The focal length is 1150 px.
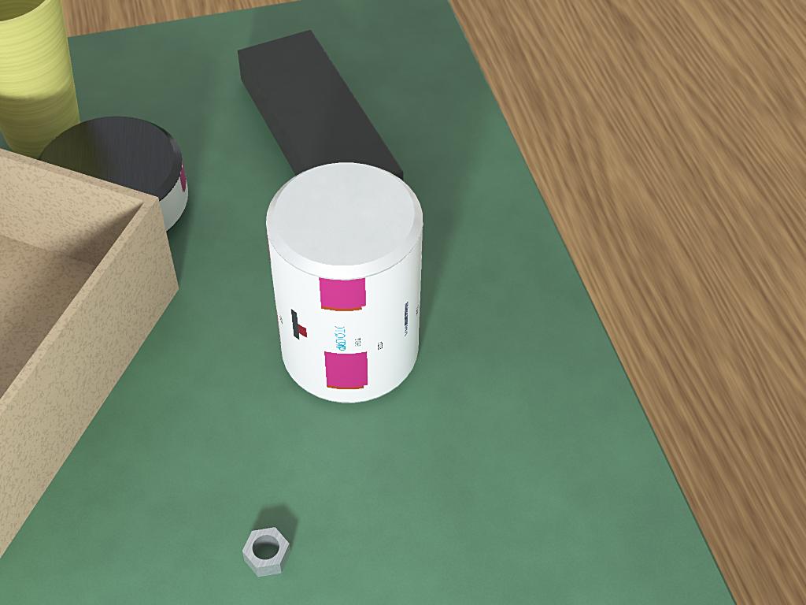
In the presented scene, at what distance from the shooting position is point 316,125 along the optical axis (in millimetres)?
696

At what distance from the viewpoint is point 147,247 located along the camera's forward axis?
59.8 centimetres

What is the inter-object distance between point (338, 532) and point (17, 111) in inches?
12.67

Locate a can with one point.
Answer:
(346, 280)

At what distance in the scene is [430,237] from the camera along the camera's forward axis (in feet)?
2.222

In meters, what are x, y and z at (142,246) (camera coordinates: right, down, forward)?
(-0.134, -0.029, 0.592)

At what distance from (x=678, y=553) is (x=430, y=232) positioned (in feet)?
0.775

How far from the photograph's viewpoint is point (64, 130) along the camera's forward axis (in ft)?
2.318

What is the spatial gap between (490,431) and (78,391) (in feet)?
0.688

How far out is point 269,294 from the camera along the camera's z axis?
0.649 metres

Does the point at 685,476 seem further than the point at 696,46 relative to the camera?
No

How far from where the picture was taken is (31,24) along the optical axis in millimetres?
633

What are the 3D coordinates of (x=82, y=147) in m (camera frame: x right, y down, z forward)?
(-0.187, -0.090, 0.671)

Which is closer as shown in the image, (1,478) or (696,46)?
(1,478)

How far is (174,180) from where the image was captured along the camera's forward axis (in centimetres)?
66.0

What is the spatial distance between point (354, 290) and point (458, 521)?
128 millimetres

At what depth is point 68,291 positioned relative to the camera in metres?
0.645

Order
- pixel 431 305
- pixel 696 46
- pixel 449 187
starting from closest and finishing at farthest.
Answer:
pixel 431 305, pixel 449 187, pixel 696 46
